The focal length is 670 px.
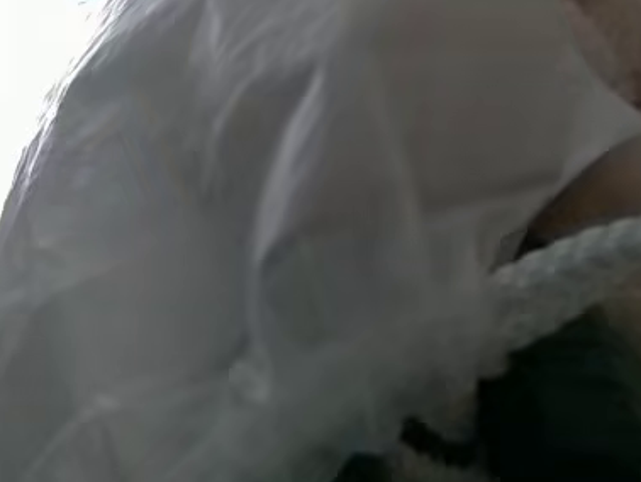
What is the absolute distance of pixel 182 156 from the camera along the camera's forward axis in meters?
0.08

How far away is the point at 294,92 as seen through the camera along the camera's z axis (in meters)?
0.07

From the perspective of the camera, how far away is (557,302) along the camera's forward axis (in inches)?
2.45

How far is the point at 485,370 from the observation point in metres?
0.06

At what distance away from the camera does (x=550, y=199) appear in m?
0.07

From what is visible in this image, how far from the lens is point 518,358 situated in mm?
63

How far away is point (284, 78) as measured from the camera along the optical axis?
0.07 meters

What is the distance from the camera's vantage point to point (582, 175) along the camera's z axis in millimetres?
69
